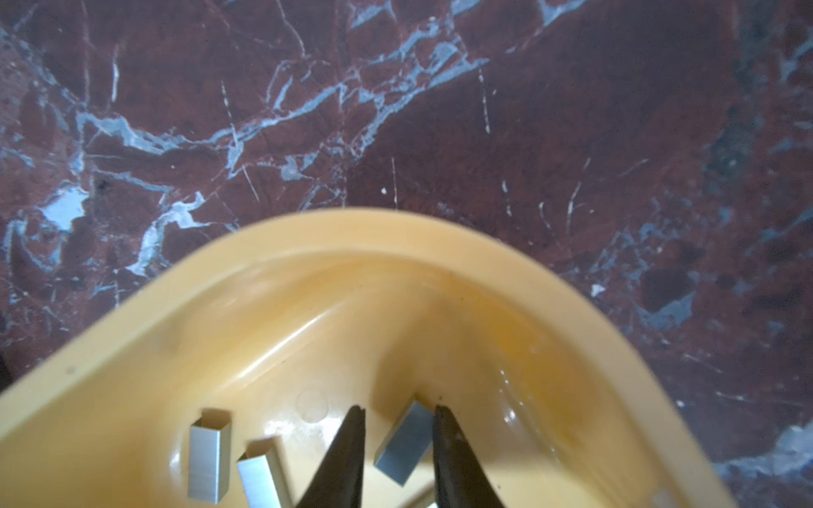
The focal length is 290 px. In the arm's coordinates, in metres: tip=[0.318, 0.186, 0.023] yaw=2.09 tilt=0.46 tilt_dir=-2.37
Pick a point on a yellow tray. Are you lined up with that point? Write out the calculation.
Yellow tray: pixel (326, 311)
Where the gripper would land: (396, 402)
Offset right in the image ≈ -0.026 m
Offset up in the image ≈ 0.032 m
Image right, in the arm's axes = (cos(yaw), sin(yaw)) = (cos(2.09), sin(2.09)) = (-0.496, 0.868)
Image up, in the arm's axes = (-sin(yaw), cos(yaw)) = (-0.868, -0.496)
Move = offset right × image right + offset up × image up = -0.026 × (-0.496, 0.868) + 0.032 × (-0.868, -0.496) = (-0.015, -0.038) m
New position = tip + move = (0.318, 0.186) + (-0.015, -0.038) = (0.303, 0.148) m
Length of the move = √((-0.015)² + (-0.038)²) = 0.041 m
Lined up (within 0.02 m)? 0.041 ≥ 0.02, so no
